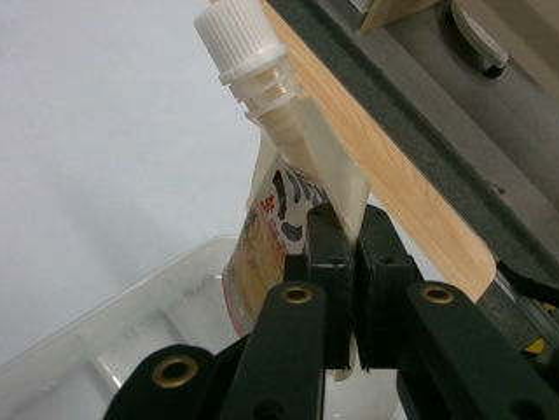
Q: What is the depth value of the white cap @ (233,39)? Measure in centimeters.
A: roughly 9.8 centimeters
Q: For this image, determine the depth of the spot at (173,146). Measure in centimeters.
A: roughly 32.9 centimeters
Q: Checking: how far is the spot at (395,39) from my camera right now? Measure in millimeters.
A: roughly 1533 millimeters
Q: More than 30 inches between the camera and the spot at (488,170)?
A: yes
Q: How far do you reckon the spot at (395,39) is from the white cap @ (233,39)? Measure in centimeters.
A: roughly 165.6 centimeters
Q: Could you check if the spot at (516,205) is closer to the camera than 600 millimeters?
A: no
